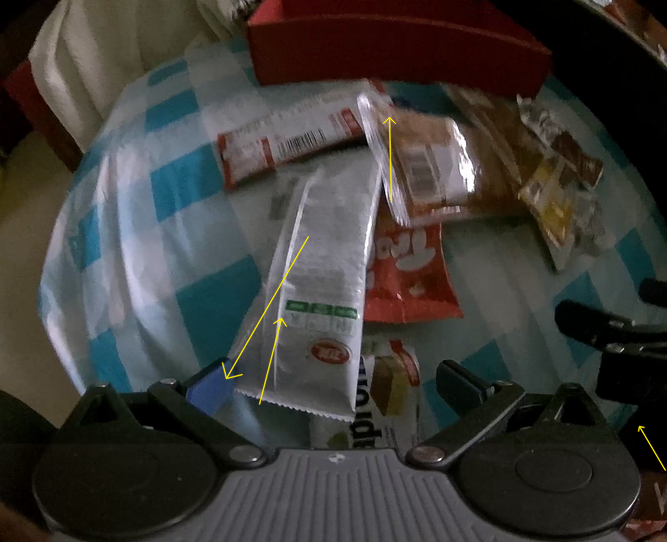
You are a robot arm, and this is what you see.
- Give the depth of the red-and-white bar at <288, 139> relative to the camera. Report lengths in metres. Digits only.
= 0.197
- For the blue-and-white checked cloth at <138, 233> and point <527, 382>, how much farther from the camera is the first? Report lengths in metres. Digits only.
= 0.030
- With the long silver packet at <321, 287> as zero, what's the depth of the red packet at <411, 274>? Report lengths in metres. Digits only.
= 0.027
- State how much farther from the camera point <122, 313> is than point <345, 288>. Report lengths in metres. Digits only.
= 0.030
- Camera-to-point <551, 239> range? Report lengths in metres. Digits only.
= 0.168
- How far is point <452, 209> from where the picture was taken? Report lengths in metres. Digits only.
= 0.167
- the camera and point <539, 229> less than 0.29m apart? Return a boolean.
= true
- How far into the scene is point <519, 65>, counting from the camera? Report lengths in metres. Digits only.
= 0.184
